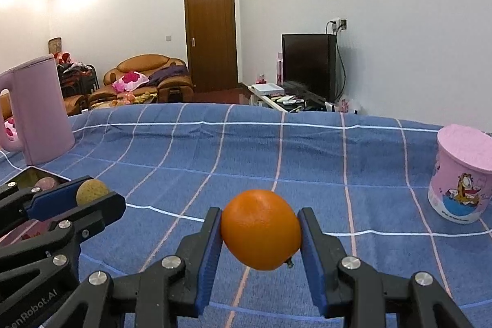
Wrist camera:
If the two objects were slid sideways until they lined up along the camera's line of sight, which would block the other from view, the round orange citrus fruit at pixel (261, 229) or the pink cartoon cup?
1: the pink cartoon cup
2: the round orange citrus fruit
2
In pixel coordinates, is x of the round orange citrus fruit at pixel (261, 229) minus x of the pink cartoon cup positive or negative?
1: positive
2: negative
2
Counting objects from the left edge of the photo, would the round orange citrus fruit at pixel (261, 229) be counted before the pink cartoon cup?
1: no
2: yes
2
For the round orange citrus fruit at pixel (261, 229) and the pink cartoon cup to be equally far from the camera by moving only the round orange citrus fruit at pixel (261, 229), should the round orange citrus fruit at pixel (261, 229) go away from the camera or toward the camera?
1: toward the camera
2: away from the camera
2
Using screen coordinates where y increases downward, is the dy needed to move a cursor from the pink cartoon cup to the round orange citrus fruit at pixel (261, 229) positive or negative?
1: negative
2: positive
2
